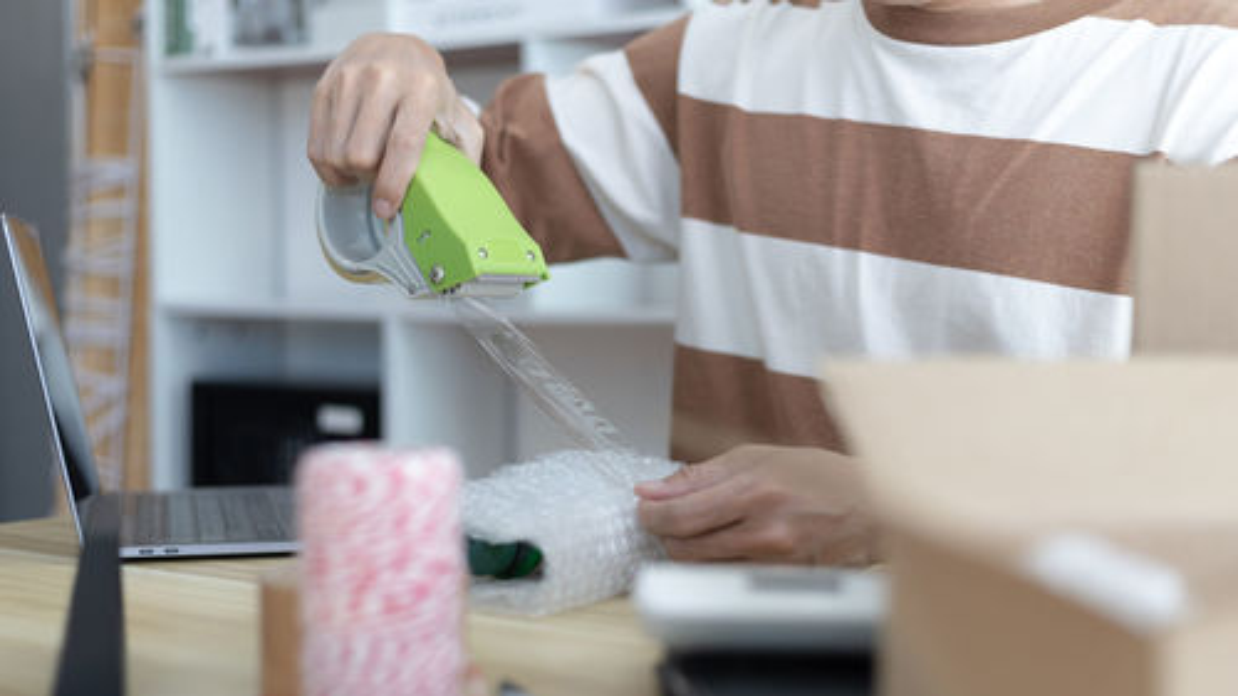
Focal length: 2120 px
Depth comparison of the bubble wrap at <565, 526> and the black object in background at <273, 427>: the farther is the black object in background.
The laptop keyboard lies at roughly 1.61 metres from the camera.
